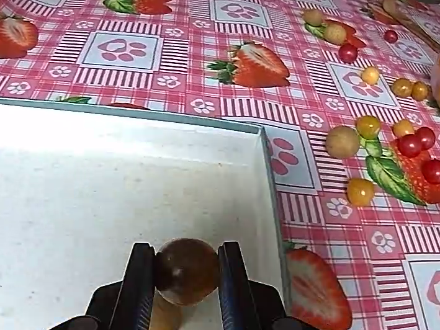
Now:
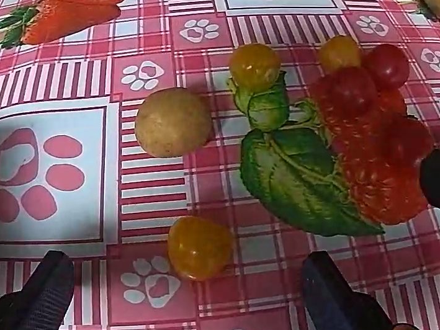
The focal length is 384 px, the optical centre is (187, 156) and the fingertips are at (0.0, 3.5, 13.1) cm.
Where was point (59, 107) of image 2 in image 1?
[274, 124]
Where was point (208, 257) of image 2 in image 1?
[370, 194]
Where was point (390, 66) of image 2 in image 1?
[426, 138]
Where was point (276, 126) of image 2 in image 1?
[378, 156]
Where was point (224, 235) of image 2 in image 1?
[373, 191]
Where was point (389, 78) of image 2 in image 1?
[425, 144]
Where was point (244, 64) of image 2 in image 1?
[367, 124]
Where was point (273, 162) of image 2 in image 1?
[380, 170]
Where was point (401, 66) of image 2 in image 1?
[431, 139]
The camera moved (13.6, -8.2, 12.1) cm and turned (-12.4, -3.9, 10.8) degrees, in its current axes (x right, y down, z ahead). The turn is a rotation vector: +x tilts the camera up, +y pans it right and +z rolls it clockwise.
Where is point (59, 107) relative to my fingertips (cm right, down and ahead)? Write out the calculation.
Same point in image 1: (274, 124)
Lens distortion: small
With the camera's turn undone = (274, 124) rotated by (12.4, 3.9, -10.8) degrees = (291, 17)
Shift in x = 291 − 59 = 232 px
Pixels from centre = 291 − 187 = 104 px
Depth = (focal length × move right − pixels from centre × move ahead) ÷ shift = (384 × 13.6 − 104 × 12.1) ÷ 232 = (5222.4 − 1258.4) ÷ 232 = 3964 ÷ 232 = 17.1 cm
Right of the camera ≈ -6.0 cm
Down from the camera ≈ -2.3 cm
From the fingertips = (right, down, depth) − fingertips = (-6.0, -2.3, 17.1) − (0.0, 3.5, 13.1) = (-6.0, -5.8, 4.0) cm
Between the fingers? no
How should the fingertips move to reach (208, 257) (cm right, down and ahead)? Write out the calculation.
Same point in image 1: (370, 194)
Lens distortion: too large to triangulate
Estimated depth ≈ 11.3 cm
Right of the camera ≈ 0.7 cm
Down from the camera ≈ 3.1 cm
From the fingertips = (right, down, depth) − fingertips = (0.7, 3.1, 11.3) − (0.0, 3.5, 13.1) = (0.7, -0.4, -1.8) cm
Between the fingers? yes
